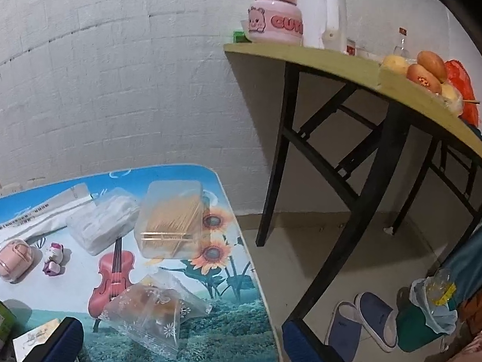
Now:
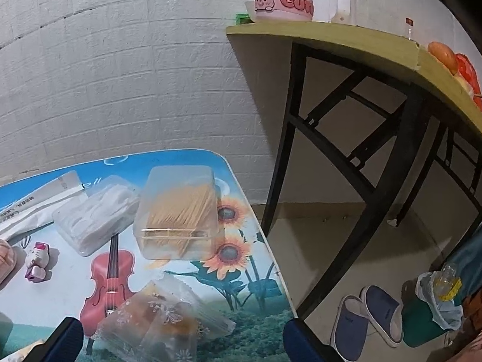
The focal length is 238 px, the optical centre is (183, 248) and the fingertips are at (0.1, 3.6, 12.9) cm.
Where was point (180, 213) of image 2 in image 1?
[173, 220]
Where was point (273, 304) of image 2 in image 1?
[246, 295]
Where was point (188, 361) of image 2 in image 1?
[172, 332]
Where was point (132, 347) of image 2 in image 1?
[130, 324]
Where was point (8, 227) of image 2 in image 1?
[26, 229]
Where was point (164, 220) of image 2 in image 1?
[160, 226]
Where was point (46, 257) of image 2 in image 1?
[60, 255]
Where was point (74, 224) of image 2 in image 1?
[85, 228]
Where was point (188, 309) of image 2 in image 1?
[175, 294]
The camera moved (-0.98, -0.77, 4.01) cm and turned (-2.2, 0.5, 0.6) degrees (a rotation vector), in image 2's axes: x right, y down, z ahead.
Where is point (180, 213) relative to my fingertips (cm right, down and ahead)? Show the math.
In image 1: (173, 220)
Lens distortion: small
Without the rotation = (173, 220) rotated by (2.2, -0.5, -0.6) degrees = (171, 211)
Shift in x = 171 − 180 = -9 px, too small to triangulate
Depth by eye ≈ 18.1 cm
Right of the camera = (x − centre x) × depth / focal length = (180 − 183) × 18.1 / 238 = -0.2 cm
Down from the camera = (y − centre y) × depth / focal length = (213 − 248) × 18.1 / 238 = -2.7 cm
From the fingertips = (right, down, depth) − fingertips = (-0.2, -2.7, 18.1) − (0.1, 3.6, 12.9) = (-0.3, -6.3, 5.2) cm
If I closed now, would that point be between the fingertips? no
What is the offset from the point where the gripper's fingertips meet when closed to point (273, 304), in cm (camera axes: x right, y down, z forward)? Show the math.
In image 1: (246, 295)
Lens distortion: too large to triangulate
Depth by eye ≈ 15.1 cm
Right of the camera ≈ 6.1 cm
Down from the camera ≈ 3.8 cm
From the fingertips = (right, down, depth) − fingertips = (6.1, 3.8, 15.1) − (0.1, 3.6, 12.9) = (6.0, 0.2, 2.2) cm
If I closed now, would that point be between the fingertips? no
